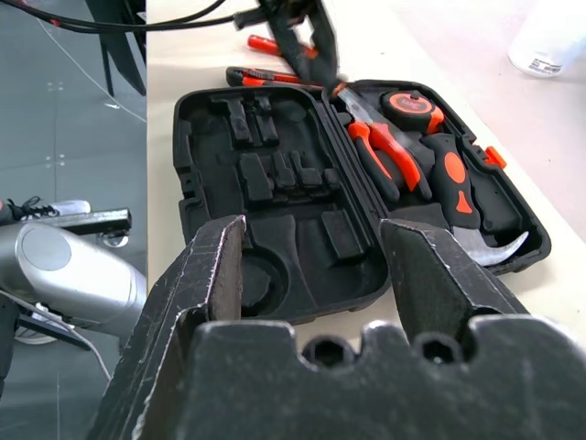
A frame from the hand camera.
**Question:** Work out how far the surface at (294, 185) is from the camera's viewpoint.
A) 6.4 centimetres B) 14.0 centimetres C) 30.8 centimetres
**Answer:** C

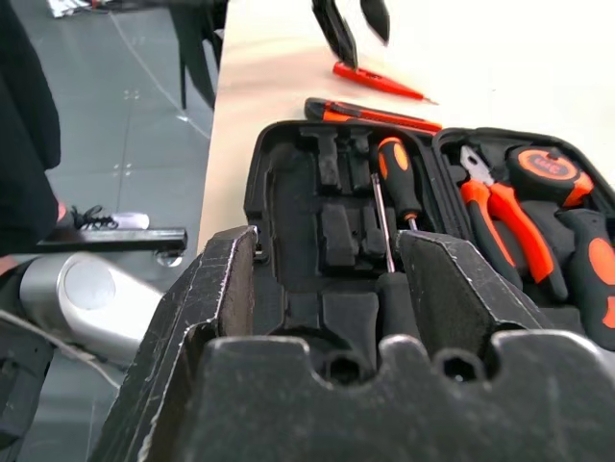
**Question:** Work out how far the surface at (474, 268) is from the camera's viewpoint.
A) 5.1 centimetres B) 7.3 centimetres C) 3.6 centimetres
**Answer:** B

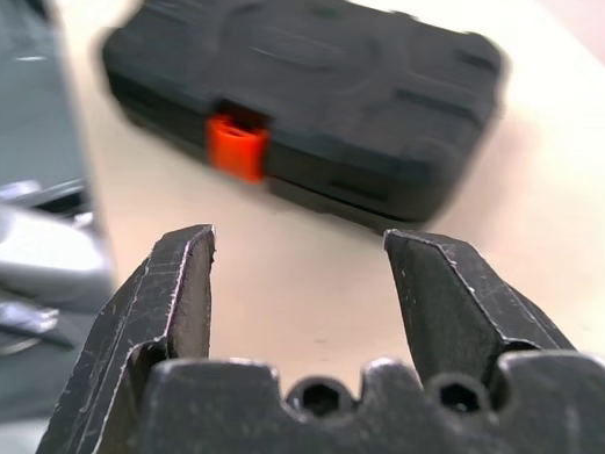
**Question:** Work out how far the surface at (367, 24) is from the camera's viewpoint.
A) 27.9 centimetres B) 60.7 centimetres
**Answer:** A

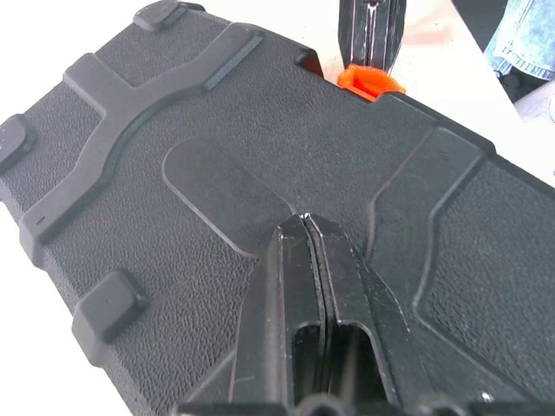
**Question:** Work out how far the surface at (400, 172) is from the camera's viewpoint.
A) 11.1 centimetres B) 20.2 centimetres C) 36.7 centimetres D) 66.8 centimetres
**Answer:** A

